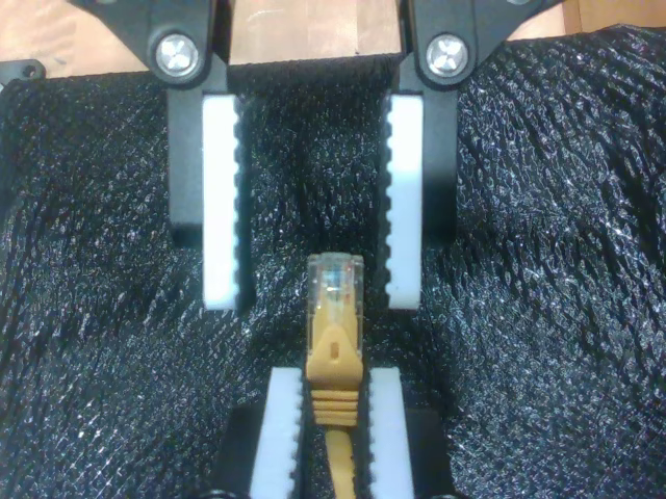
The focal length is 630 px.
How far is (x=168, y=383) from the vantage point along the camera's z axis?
0.42 metres

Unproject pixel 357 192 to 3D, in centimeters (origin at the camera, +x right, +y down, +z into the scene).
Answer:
(1.1, -3.7, 43.1)

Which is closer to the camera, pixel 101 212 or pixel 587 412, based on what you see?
pixel 587 412

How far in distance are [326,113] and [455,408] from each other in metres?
0.22

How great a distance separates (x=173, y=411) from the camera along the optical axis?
0.41 meters

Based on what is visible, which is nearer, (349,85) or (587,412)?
(587,412)

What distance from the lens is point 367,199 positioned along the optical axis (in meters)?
0.43

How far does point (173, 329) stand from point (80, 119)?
168 millimetres

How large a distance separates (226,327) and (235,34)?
29.2 cm

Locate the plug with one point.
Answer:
(335, 282)

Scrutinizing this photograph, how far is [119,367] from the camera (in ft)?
1.39

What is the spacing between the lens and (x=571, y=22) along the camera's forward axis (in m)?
0.56

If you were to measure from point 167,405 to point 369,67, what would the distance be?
270mm

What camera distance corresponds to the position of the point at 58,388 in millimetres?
425

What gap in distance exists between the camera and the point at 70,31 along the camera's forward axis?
1.923 feet

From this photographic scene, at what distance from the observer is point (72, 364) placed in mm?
428

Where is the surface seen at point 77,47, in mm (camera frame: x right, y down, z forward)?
(-240, -183, 582)
